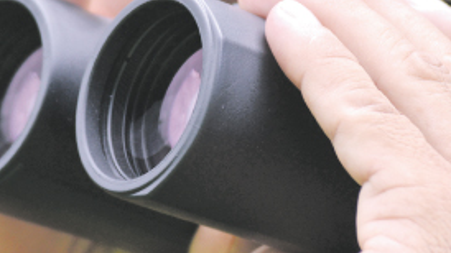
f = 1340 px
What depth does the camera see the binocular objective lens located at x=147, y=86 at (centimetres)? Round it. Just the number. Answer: 32
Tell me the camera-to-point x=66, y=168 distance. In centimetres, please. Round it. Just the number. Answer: 33
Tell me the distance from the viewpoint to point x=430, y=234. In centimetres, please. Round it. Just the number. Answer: 27
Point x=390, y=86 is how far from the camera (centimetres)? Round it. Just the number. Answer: 29
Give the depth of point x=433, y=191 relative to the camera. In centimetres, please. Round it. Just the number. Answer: 27
